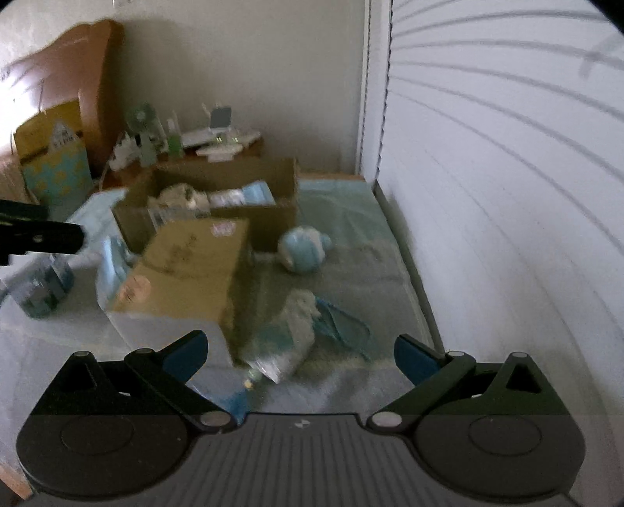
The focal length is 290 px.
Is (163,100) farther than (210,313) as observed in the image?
Yes

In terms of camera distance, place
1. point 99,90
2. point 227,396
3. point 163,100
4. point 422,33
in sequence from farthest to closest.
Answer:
1. point 163,100
2. point 99,90
3. point 422,33
4. point 227,396

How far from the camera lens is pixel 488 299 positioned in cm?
17.4

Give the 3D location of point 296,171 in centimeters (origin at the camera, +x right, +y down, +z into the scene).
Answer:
(-1.3, -12.5, 35.7)

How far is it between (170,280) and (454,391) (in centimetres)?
20.3

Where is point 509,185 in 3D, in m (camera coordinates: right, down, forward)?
(0.129, -0.053, 0.147)

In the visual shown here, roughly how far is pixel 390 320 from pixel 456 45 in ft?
0.86

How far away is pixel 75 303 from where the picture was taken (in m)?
0.26

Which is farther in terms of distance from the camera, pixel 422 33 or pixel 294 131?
pixel 294 131

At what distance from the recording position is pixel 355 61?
2.445ft

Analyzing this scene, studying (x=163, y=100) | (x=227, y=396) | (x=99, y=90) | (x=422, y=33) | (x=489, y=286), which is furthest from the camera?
(x=163, y=100)

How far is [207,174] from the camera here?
0.39 m

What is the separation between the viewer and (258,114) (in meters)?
0.89

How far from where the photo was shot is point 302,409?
19.0cm

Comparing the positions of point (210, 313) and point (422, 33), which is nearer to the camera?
point (210, 313)

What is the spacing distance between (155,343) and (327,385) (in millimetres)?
136

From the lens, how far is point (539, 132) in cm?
10.9

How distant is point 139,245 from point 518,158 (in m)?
0.39

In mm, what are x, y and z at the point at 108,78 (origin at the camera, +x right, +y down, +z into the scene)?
(-667, -637, 642)

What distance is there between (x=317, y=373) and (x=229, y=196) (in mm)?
272

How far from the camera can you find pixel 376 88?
63.2 cm

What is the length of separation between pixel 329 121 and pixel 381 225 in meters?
0.70

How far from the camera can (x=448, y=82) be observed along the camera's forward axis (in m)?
0.21
